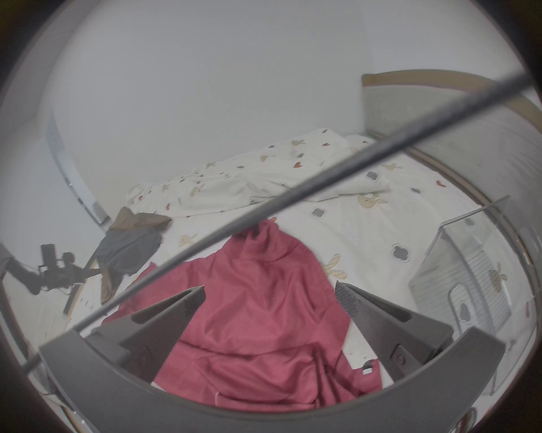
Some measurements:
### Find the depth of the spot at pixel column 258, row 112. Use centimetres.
Roughly 78.3 centimetres.

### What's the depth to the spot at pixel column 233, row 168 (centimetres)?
76.4 centimetres from the camera.

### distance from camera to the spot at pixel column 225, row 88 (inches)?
Estimated at 26.9 inches.

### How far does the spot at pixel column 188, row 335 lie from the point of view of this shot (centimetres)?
It's roughly 21.7 centimetres from the lens.

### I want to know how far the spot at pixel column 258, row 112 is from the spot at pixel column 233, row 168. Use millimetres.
The distance is about 402 millimetres.

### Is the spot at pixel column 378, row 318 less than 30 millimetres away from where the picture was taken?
nope

